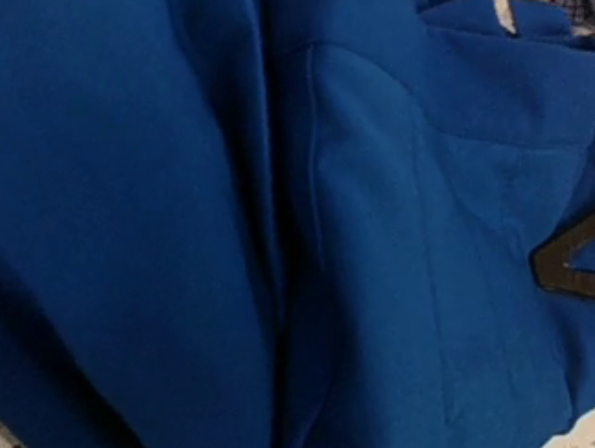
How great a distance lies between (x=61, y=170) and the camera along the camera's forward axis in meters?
0.14

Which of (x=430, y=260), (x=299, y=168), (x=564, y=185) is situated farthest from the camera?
(x=564, y=185)

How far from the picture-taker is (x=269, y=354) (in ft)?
0.51

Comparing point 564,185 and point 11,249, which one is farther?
point 564,185

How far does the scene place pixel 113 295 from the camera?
140 mm

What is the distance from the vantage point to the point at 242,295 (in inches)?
6.06

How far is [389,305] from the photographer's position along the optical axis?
0.16 metres

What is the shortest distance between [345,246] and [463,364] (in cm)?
6.4

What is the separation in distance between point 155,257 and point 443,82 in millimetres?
128

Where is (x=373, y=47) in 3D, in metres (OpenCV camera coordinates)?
(0.022, -0.050, 0.172)

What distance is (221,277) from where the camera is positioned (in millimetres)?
152

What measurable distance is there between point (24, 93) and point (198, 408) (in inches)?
3.41

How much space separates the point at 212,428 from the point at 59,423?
0.127ft

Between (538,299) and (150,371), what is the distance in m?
0.19

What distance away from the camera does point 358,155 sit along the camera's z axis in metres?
0.16

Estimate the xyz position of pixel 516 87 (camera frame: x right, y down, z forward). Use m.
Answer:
(0.084, -0.053, 0.228)

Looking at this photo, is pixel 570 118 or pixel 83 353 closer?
pixel 83 353

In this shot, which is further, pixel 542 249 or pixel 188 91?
pixel 542 249

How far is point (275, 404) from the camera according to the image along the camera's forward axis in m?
0.15

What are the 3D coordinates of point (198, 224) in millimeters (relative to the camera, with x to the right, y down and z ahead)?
(-24, 0, 152)

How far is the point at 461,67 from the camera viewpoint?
22.4 cm

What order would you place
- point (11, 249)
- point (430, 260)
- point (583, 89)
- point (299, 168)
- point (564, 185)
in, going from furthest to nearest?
1. point (564, 185)
2. point (583, 89)
3. point (430, 260)
4. point (299, 168)
5. point (11, 249)
